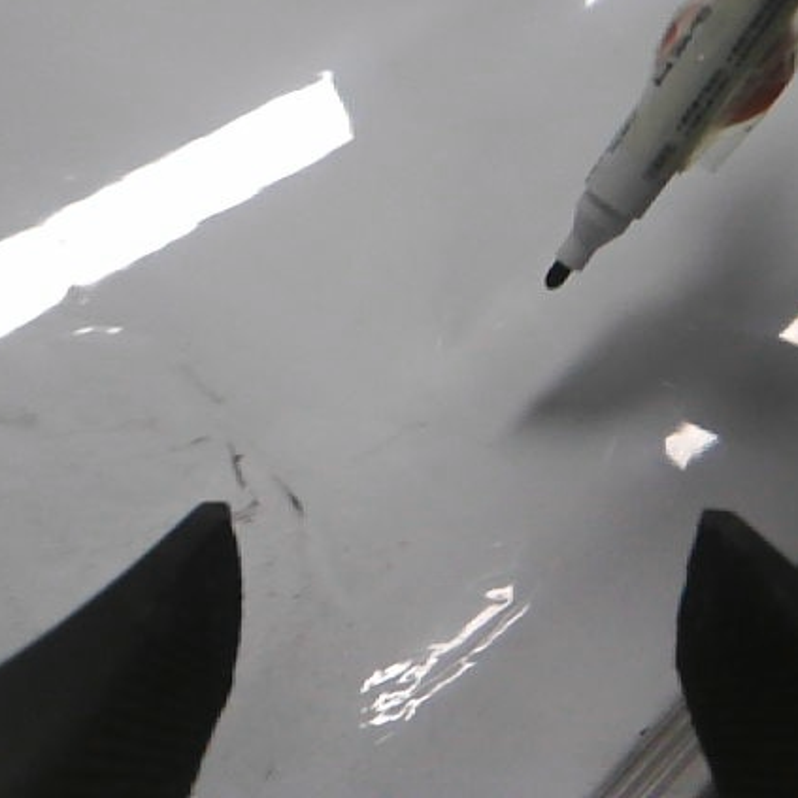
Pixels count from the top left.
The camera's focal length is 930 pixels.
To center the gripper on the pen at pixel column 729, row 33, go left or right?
Right.
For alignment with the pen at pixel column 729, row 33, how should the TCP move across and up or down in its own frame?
Right by 0.057 meters and up by 0.057 meters.
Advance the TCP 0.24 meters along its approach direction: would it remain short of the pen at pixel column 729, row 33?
No.
